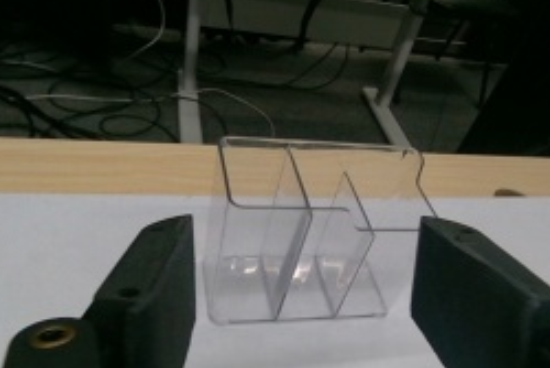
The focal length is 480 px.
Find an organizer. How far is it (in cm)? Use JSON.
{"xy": [276, 228], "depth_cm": 27.0}
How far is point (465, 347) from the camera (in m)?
0.092
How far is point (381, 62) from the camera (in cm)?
212.3
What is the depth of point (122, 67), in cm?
166.7
